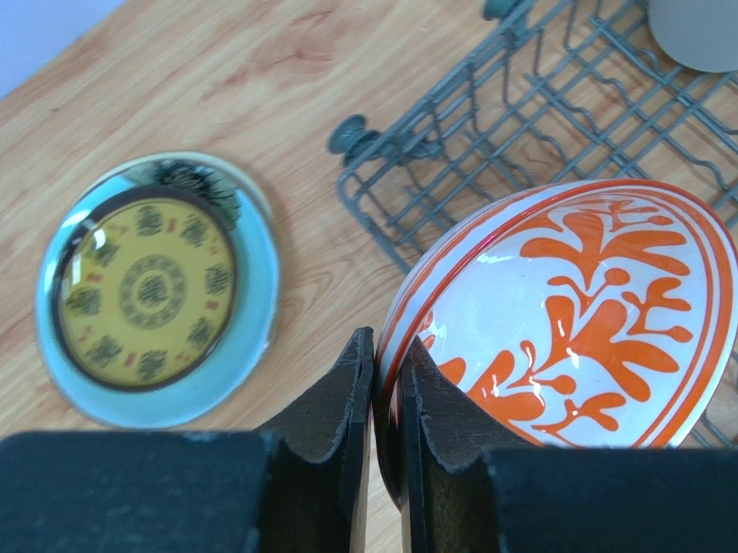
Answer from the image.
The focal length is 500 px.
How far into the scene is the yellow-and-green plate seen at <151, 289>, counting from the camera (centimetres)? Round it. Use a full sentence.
The estimated depth of the yellow-and-green plate seen at <151, 289> from the camera is 38 centimetres.
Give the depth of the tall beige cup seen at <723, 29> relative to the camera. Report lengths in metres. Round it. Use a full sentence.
The distance from the camera to the tall beige cup seen at <723, 29> is 0.28 metres.
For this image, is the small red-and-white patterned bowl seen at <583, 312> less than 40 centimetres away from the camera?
Yes
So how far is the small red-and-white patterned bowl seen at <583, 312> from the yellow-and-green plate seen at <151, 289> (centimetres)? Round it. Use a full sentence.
The segment joining the small red-and-white patterned bowl seen at <583, 312> and the yellow-and-green plate seen at <151, 289> has a length of 31 centimetres.
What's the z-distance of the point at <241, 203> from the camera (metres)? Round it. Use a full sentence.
The depth of the point at <241, 203> is 0.37 metres.
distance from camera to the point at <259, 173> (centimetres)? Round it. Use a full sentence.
From where the picture was taken, the point at <259, 173> is about 40 centimetres away.
